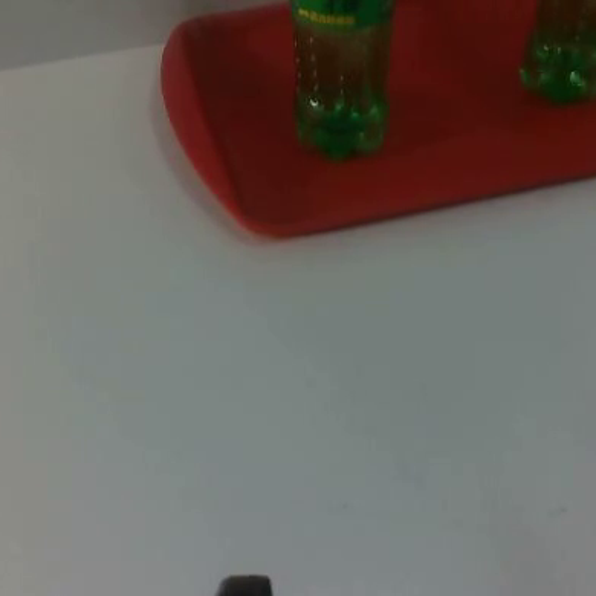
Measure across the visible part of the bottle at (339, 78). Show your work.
Actual size ≈ 5.6 cm
Endpoints: (297, 78), (385, 78)
Size in the image = 385 - 297 = 88 px
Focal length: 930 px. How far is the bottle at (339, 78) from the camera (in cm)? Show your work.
Depth = focal length × actual size / size in the image = 930 × 5.6 / 88 = 59.2 cm
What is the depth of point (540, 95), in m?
0.66
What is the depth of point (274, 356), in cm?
52.2
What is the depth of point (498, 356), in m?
0.52
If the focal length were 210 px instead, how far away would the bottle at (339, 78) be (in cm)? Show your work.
Depth = focal length × actual size / size in the image = 210 × 5.6 / 88 = 13.4 cm
